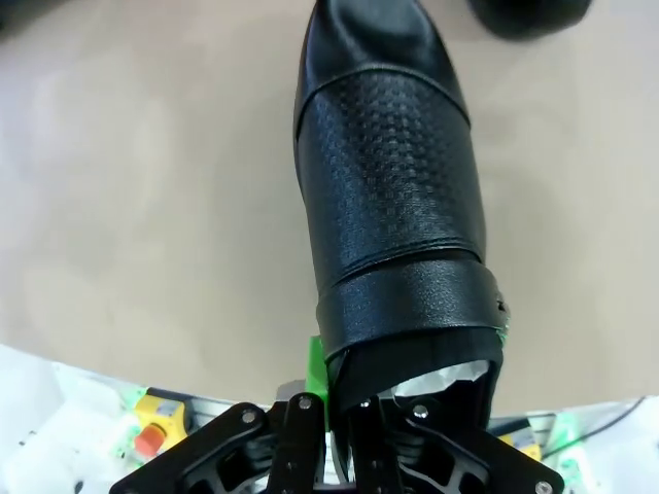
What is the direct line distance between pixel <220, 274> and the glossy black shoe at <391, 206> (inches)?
7.3 inches
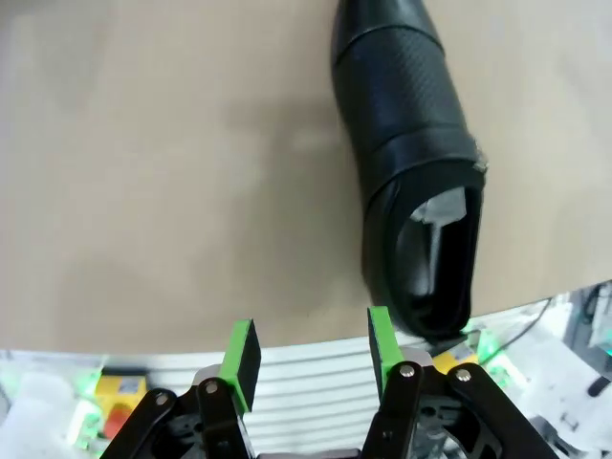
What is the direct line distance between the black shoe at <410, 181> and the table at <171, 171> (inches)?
6.6 inches
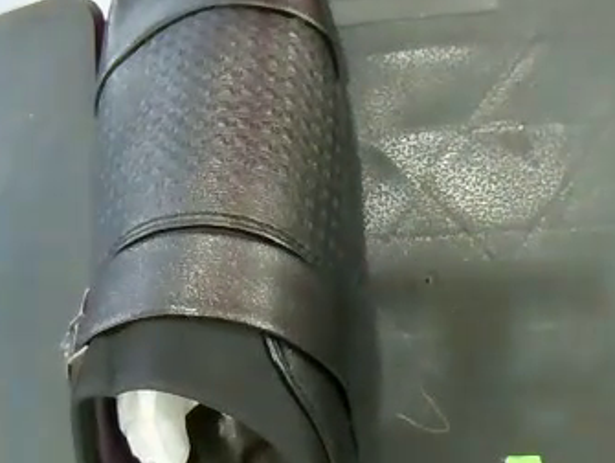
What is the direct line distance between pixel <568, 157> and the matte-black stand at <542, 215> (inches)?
0.9 inches
